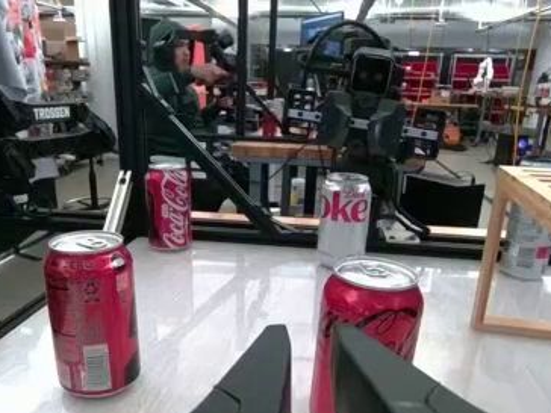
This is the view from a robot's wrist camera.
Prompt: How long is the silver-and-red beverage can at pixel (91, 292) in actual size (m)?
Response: 0.128 m.

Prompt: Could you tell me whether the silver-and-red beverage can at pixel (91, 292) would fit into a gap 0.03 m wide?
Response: No.

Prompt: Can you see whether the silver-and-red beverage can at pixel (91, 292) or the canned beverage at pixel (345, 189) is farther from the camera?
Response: The canned beverage.

